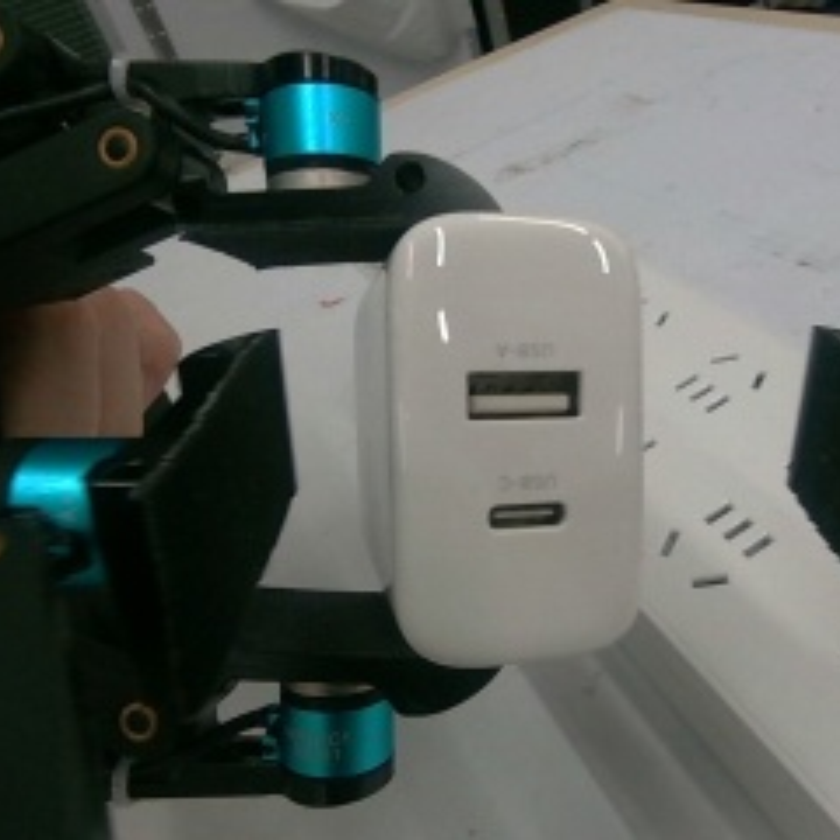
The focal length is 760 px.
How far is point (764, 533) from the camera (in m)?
0.17
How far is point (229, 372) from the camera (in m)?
0.10
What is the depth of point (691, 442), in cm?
19.8
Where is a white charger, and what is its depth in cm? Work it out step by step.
Position in the image: (495, 330)
Opposite edges: (495, 214), (504, 662)
Size in pixels = √((504 - 495)² + (662 - 214)²) = 448 px
Real size ≈ 4.1 cm
Distance = focal length · real size / size in pixels = 760 · 4.1 / 448 = 7.0 cm
